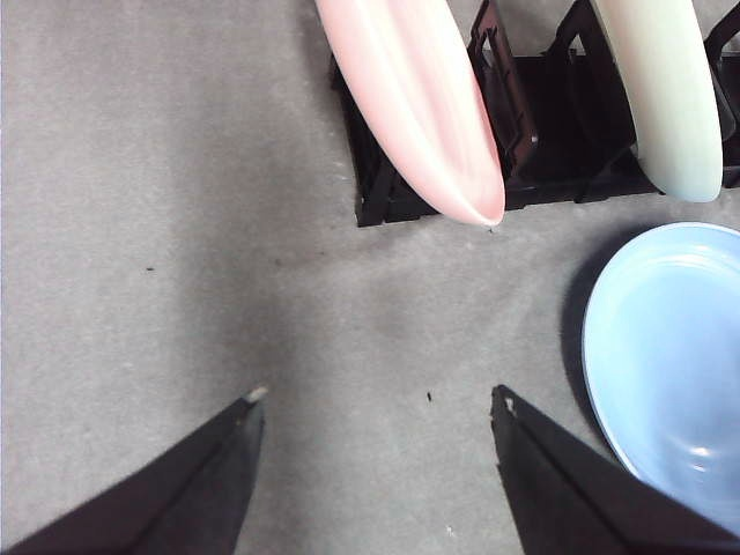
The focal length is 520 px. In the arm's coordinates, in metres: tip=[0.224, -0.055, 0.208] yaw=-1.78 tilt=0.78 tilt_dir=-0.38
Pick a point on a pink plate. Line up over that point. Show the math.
Pink plate: pixel (424, 135)
Where the gripper would land: (326, 465)
Offset right in the image: about 0.027 m
Offset up in the image: about 0.121 m
Image right, in the arm's axes = (cos(yaw), sin(yaw)) = (cos(-1.78), sin(-1.78)) = (-0.208, -0.978)
Image up, in the arm's axes = (-sin(yaw), cos(yaw)) = (0.978, -0.208)
Move = offset right * image right + offset up * image up = 0.027 * (-0.208, -0.978) + 0.121 * (0.978, -0.208) = (0.113, -0.052) m
Target = tip + move = (0.224, -0.055) + (0.113, -0.052) = (0.337, -0.107) m
Distance to move = sqrt(0.113^2 + (-0.052)^2) = 0.124 m
Lined up to begin with (within 0.02 m)? 0.124 >= 0.02, so no
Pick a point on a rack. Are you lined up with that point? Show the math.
Rack: pixel (556, 104)
Where the gripper would land: (326, 465)
Offset right in the image: about 0.159 m
Offset up in the image: about 0.251 m
Image right, in the arm's axes = (cos(yaw), sin(yaw)) = (cos(-1.78), sin(-1.78)) = (-0.208, -0.978)
Image up, in the arm's axes = (-sin(yaw), cos(yaw)) = (0.978, -0.208)
Move = offset right * image right + offset up * image up = 0.159 * (-0.208, -0.978) + 0.251 * (0.978, -0.208) = (0.212, -0.208) m
Target = tip + move = (0.224, -0.055) + (0.212, -0.208) = (0.436, -0.263) m
Distance to move = sqrt(0.212^2 + (-0.208)^2) = 0.297 m
Lined up (within 0.02 m)? 0.297 >= 0.02, so no
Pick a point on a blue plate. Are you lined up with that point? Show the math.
Blue plate: pixel (661, 326)
Where the gripper would land: (326, 465)
Offset right in the image: about 0.223 m
Offset up in the image: about 0.090 m
Image right, in the arm's axes = (cos(yaw), sin(yaw)) = (cos(-1.78), sin(-1.78)) = (-0.208, -0.978)
Image up, in the arm's axes = (-sin(yaw), cos(yaw)) = (0.978, -0.208)
Move = offset right * image right + offset up * image up = 0.223 * (-0.208, -0.978) + 0.090 * (0.978, -0.208) = (0.042, -0.237) m
Target = tip + move = (0.224, -0.055) + (0.042, -0.237) = (0.266, -0.292) m
Distance to move = sqrt(0.042^2 + (-0.237)^2) = 0.241 m
Lined up (within 0.02 m)? 0.241 >= 0.02, so no
